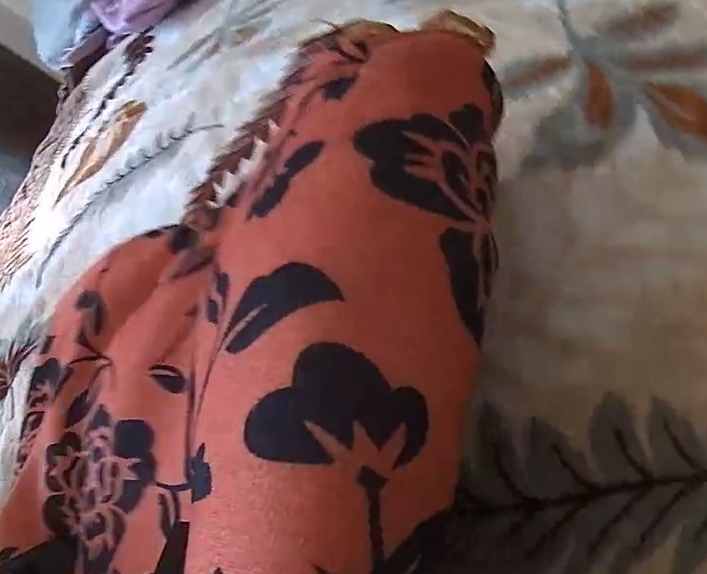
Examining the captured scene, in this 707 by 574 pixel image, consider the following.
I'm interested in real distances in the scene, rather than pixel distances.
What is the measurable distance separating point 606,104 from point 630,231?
72mm

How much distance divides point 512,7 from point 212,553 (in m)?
0.307

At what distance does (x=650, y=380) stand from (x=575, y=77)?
15.0 centimetres

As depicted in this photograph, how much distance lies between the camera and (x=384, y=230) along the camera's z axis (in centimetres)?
9.8

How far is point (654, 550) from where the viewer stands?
0.329ft

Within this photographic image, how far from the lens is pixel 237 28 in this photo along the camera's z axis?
1.471 ft

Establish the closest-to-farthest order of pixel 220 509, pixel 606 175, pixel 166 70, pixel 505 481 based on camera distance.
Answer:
pixel 220 509, pixel 505 481, pixel 606 175, pixel 166 70

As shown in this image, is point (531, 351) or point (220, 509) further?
point (531, 351)

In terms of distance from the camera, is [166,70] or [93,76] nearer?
[166,70]

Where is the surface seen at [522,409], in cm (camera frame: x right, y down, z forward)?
(5.1, 3.4, 14.1)

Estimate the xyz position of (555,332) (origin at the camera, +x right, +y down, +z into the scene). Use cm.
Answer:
(6.4, 1.1, 14.9)

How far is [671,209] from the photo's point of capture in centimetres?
15.0

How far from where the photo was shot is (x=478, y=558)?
0.122 meters

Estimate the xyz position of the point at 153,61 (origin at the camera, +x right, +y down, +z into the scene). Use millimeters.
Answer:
(-226, -291, 540)

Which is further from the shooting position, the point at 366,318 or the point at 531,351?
the point at 531,351

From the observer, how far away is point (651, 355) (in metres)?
0.129

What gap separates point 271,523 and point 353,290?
0.043 meters

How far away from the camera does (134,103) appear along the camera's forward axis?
501 millimetres

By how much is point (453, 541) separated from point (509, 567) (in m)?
0.019

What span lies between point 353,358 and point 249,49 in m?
0.391

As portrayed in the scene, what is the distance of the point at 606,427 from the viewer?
125 mm

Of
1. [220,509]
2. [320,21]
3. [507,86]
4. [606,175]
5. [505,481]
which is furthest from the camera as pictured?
[320,21]

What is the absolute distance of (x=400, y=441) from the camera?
8.1 cm
